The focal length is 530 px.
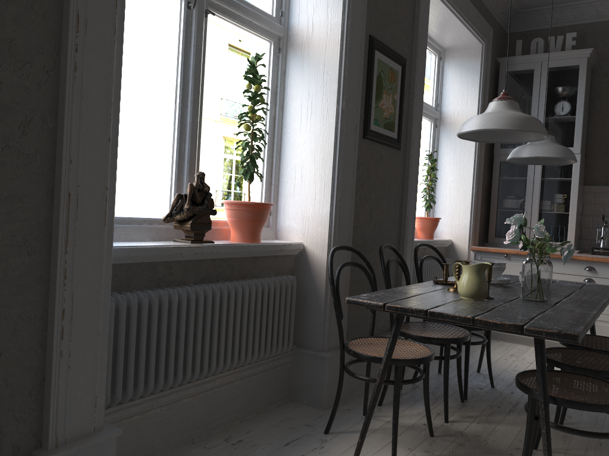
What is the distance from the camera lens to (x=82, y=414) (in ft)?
5.50

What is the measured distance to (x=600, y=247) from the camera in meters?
4.80

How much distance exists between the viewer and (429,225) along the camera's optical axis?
186 inches

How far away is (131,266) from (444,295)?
1.37m

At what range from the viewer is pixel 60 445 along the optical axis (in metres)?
1.62

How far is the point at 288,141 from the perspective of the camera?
305 cm

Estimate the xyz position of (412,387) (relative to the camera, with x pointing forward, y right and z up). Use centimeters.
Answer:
(337, 54, -102)

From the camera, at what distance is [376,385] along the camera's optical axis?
7.41 ft

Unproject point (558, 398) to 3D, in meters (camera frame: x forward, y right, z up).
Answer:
(1.95, 0.86, -0.63)

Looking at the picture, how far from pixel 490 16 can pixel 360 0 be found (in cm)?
271

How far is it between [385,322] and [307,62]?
176cm

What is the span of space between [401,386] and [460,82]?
122 inches

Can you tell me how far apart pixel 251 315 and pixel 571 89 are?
157 inches

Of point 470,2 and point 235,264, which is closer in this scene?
point 235,264

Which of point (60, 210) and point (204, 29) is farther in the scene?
point (204, 29)

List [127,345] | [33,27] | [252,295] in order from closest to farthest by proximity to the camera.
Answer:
[33,27]
[127,345]
[252,295]

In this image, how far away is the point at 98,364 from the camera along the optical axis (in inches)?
67.2

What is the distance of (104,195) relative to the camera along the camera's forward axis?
5.54ft

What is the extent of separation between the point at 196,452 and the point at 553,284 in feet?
7.42

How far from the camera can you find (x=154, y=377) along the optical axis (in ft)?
6.84

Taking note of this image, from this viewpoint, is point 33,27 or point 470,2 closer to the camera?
point 33,27

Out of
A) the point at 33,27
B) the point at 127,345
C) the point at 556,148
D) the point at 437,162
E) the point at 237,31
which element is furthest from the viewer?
the point at 237,31

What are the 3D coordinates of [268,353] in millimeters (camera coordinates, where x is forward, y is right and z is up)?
(2697, -301, -644)
